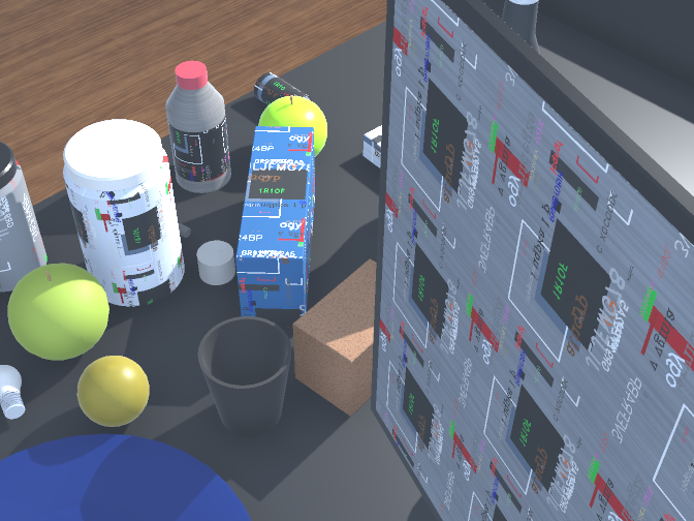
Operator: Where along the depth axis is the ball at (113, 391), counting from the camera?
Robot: 77.2cm
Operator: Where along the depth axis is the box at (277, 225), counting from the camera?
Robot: 85.3cm
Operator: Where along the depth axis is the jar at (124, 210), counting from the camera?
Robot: 81.5cm
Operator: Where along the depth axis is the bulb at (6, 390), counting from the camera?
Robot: 80.6cm
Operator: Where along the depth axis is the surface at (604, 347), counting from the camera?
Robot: 39.7cm
